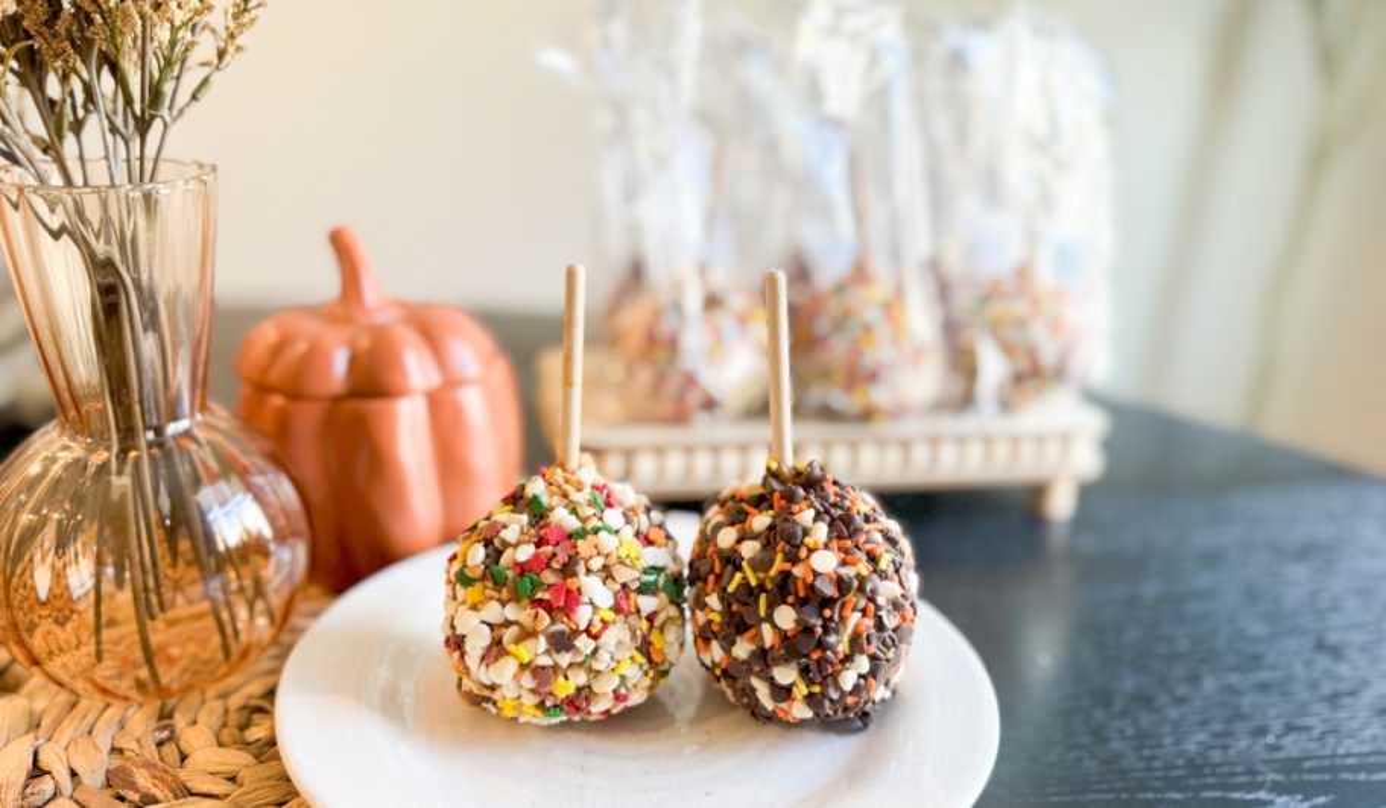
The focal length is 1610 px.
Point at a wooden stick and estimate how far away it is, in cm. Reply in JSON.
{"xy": [572, 369], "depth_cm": 60.9}
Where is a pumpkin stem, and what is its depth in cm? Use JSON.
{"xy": [356, 274], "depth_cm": 72.3}
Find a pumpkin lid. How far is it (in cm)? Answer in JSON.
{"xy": [363, 340], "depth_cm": 70.6}
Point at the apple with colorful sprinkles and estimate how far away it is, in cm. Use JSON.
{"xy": [566, 585], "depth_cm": 58.6}
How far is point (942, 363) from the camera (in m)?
0.883
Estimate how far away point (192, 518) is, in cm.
62.0
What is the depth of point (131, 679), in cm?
62.8
